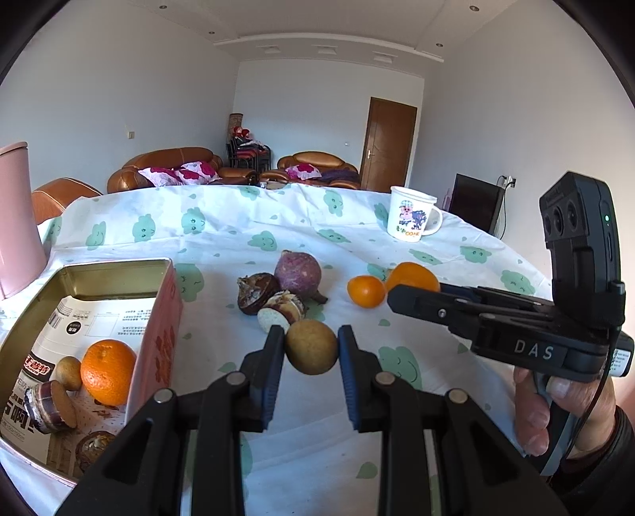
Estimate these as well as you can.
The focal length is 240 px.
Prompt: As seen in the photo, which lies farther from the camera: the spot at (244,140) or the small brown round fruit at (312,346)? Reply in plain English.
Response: I think the spot at (244,140).

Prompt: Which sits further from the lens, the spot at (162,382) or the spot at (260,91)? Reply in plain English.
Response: My answer is the spot at (260,91).

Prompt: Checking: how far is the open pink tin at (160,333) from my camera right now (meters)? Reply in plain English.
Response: The open pink tin at (160,333) sits about 0.139 m away.

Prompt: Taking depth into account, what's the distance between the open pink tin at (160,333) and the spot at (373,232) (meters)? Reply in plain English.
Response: Approximately 0.431 m.

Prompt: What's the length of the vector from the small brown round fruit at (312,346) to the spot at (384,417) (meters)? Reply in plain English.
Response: Somewhere around 0.048 m.

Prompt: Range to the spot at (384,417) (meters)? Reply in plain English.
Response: 0.065 m from the camera.

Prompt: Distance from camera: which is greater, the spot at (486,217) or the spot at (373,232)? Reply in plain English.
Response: It would be the spot at (486,217).

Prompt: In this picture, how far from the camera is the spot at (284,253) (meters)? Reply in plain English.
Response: It's 0.238 m away.

